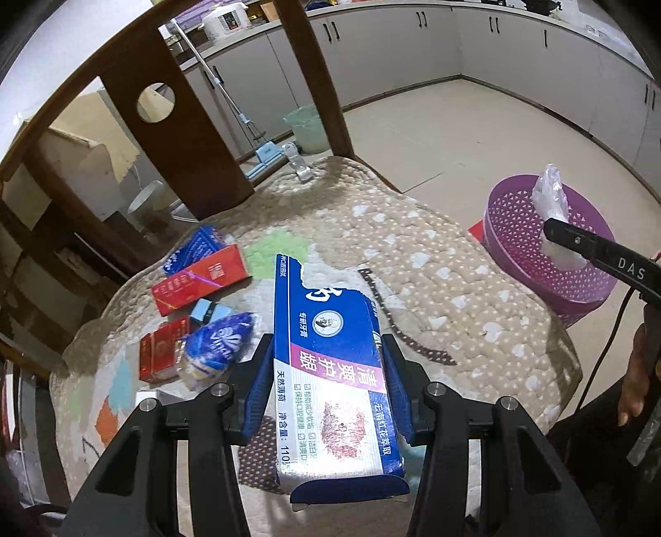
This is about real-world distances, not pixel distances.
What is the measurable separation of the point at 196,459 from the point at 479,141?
4.579ft

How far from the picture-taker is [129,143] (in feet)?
1.274

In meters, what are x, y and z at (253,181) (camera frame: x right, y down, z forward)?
(-0.382, -0.470, 1.188)

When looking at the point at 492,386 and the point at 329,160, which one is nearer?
the point at 492,386

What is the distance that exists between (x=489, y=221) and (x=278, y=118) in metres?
1.469

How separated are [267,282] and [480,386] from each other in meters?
0.227

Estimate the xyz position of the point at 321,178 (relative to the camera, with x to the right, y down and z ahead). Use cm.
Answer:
(-1.1, -13.9, 34.8)

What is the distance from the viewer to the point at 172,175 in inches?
10.32

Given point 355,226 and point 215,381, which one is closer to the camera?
point 215,381

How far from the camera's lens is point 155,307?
1.026ft

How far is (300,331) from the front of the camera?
11.4 cm

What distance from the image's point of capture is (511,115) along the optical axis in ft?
3.439

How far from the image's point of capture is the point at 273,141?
1.404 meters

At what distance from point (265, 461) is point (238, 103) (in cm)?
154.6

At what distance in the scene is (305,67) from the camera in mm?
221

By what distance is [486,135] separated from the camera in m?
0.983

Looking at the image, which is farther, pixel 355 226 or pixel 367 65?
pixel 367 65

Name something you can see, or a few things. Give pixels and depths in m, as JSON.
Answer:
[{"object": "blue toothpaste box", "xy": [331, 372], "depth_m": 0.100}, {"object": "quilted chair cushion", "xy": [434, 264], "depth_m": 0.218}]
